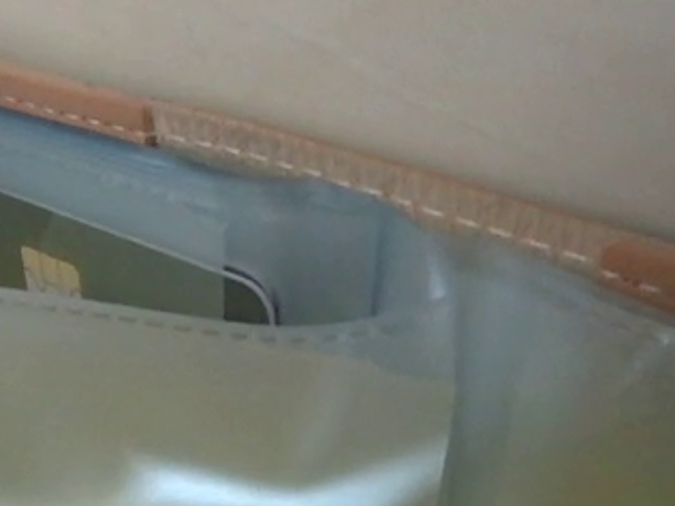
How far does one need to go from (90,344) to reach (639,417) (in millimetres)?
45

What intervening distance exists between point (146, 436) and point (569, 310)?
0.039 metres

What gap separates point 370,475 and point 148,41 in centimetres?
4.5

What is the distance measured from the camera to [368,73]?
0.225 ft

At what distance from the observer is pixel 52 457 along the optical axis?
0.256 feet

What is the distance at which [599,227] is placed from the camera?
0.061m

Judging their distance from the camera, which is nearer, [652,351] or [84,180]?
[652,351]

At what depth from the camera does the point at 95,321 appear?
69 millimetres

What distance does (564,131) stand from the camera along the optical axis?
0.200 ft

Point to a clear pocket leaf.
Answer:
(180, 398)

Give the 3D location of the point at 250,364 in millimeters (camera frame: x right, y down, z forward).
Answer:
(-7, 9, 70)

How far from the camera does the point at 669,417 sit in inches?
2.47

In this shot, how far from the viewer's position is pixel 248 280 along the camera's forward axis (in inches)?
3.11

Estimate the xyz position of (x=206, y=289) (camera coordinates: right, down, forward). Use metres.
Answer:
(-0.013, 0.004, 0.083)

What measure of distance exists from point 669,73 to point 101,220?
2.19 inches

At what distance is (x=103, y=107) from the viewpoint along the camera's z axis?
3.33 inches
